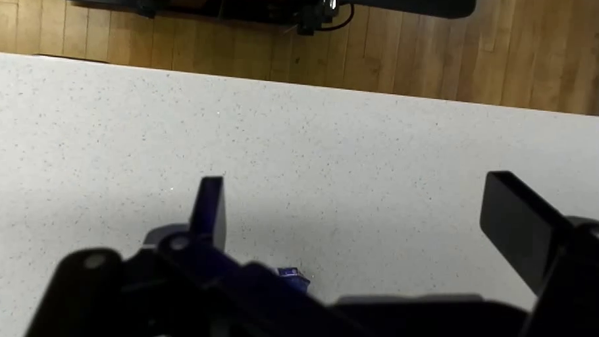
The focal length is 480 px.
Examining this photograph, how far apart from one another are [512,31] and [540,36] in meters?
0.110

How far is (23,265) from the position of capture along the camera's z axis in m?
0.502

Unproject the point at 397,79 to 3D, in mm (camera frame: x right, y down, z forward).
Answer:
(296, -272, 1479)

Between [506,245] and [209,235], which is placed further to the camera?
[506,245]

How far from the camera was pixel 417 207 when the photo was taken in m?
0.644

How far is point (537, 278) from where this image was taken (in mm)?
137

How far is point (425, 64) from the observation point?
4.934ft

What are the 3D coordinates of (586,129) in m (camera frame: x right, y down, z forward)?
(0.397, -0.055, 0.704)

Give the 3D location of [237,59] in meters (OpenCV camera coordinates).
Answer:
(-0.175, -0.307, 1.333)

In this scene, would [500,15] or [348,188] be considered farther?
[500,15]

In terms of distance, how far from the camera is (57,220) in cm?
50.4

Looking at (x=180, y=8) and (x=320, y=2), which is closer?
(x=320, y=2)

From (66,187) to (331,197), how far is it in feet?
1.006

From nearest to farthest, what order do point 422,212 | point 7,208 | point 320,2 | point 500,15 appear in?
point 7,208
point 320,2
point 422,212
point 500,15

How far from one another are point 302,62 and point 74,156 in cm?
96.7

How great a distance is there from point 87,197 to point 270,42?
94.0 cm

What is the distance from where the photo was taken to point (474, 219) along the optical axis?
2.208 ft

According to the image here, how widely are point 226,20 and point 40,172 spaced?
910mm

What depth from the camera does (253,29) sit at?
1.336 meters

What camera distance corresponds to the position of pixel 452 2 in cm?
60.7

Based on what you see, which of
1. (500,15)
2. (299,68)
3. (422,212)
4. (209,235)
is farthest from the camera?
(500,15)

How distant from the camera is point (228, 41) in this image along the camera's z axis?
1.321 meters

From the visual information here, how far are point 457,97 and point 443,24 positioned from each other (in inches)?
9.10
